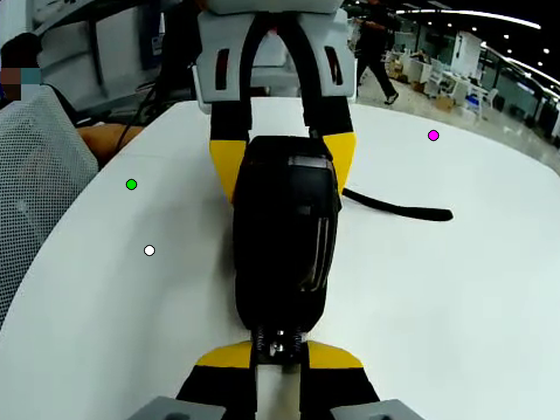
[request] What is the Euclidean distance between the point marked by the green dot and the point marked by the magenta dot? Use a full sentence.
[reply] The Euclidean distance from the point marked by the green dot to the point marked by the magenta dot measures 0.476 meters.
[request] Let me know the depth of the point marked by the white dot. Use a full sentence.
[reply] From the lens, the point marked by the white dot is about 0.173 meters away.
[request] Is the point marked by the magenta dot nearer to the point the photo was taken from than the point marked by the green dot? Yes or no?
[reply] no
